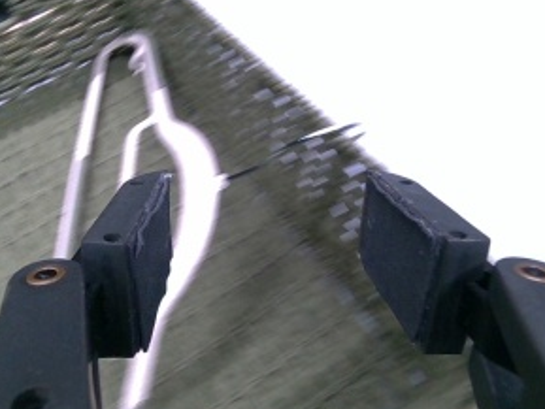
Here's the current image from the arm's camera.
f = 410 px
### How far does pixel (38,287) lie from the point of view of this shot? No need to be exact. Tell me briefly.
I'd estimate 7cm.

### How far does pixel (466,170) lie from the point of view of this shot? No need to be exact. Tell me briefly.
I'd estimate 32cm.

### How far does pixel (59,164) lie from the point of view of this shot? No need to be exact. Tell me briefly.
I'd estimate 31cm.

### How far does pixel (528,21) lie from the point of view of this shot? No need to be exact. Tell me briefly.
I'd estimate 41cm.

